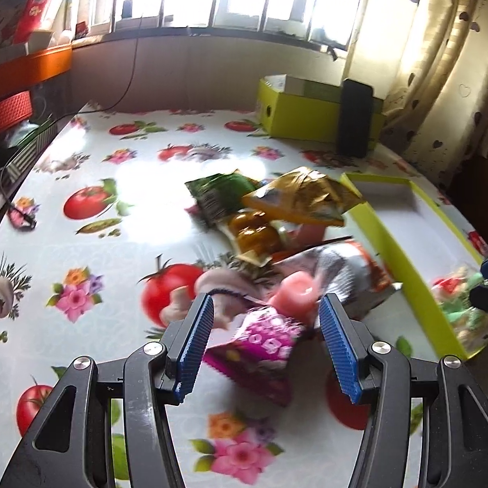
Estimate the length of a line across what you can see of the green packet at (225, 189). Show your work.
Physical span ≈ 6.3 cm
Edge pixels: (197, 204), (248, 178)
Span in pixels = √((248 - 197)² + (204 - 178)²) = 57 px
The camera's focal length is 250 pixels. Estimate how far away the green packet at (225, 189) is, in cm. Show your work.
Distance = focal length · physical span / span in pixels = 250 · 6.3 / 57 = 27.6 cm
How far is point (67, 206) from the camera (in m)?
0.243
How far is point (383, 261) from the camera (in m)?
0.264
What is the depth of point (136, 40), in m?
0.454
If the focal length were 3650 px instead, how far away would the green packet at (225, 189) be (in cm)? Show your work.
Distance = focal length · physical span / span in pixels = 3650 · 6.3 / 57 = 403.4 cm
